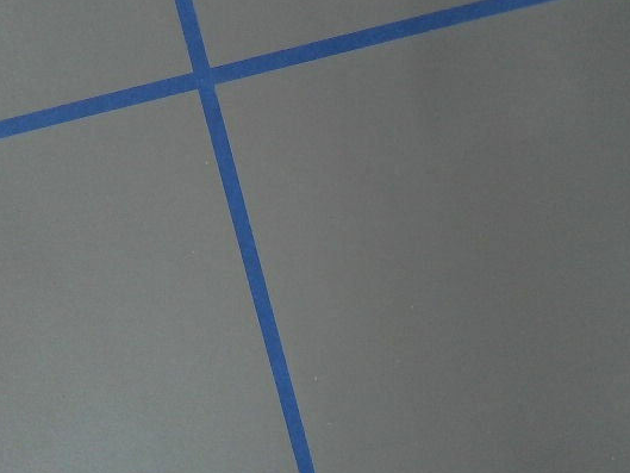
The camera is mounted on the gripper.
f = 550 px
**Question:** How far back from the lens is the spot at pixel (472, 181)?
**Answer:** 34.7 centimeters or so.

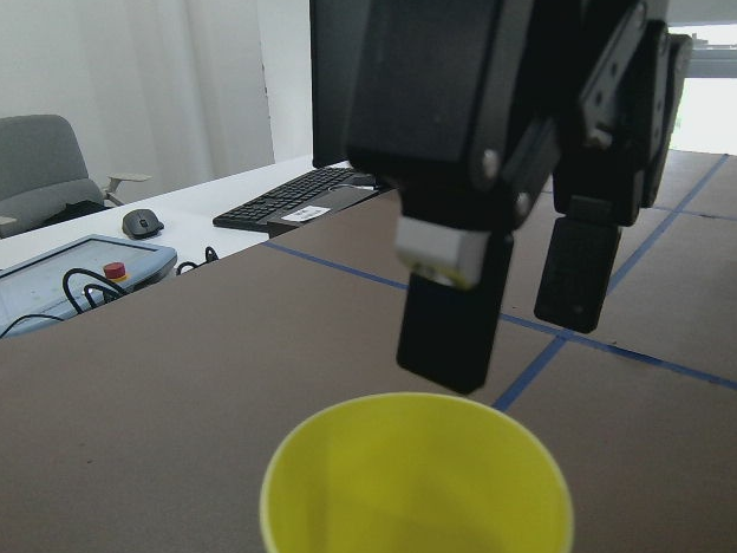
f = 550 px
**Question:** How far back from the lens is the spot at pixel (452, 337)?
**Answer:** 15.4 centimeters or so.

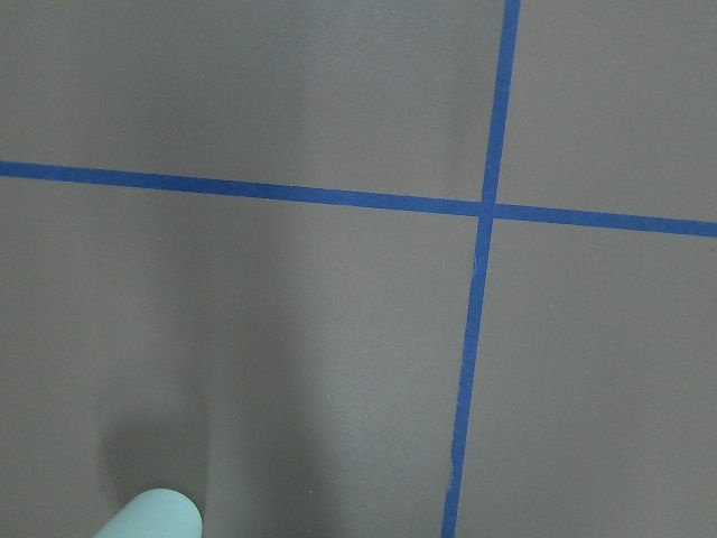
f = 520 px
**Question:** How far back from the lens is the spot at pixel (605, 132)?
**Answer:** 34.7 centimeters or so.

